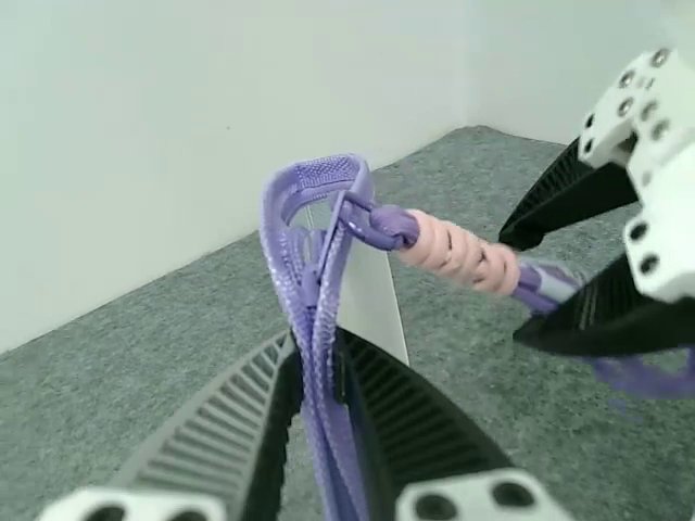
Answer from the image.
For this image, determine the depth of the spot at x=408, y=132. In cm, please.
74.0
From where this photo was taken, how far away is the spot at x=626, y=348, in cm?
14.3
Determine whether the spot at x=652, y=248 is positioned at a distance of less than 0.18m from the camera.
yes
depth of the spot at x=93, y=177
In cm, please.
47.6
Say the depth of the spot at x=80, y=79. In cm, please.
44.3
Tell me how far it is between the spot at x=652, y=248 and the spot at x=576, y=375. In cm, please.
25.9
